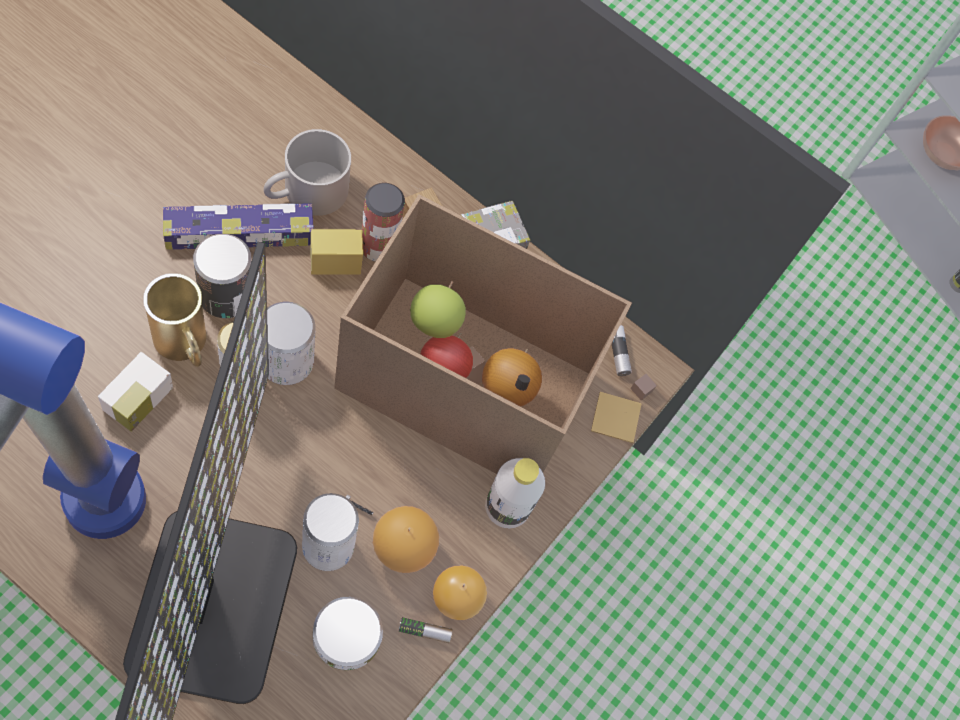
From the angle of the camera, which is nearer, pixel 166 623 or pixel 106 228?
pixel 166 623

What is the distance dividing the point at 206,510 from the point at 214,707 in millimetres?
357

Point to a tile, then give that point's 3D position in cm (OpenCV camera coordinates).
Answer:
(616,417), at (18.8, 7.9, 173.5)

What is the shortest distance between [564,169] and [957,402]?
3.865ft

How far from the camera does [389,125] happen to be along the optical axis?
2262 mm

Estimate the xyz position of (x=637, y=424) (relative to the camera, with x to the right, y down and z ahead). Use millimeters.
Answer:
(218, 89, 1739)

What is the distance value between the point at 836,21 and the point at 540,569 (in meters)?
1.583

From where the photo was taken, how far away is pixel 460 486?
5.467ft

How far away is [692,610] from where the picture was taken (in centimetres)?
240.6

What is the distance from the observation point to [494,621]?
7.688 feet

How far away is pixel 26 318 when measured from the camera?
1123 millimetres

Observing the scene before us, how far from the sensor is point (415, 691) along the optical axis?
1.550 m

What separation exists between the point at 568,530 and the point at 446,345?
0.918 meters

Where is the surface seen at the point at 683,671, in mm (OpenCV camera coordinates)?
(381, 583, 2355)

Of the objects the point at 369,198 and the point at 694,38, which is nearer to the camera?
the point at 369,198

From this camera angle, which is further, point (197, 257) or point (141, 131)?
point (141, 131)

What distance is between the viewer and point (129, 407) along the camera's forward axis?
1597mm

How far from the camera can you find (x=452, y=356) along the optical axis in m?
1.610
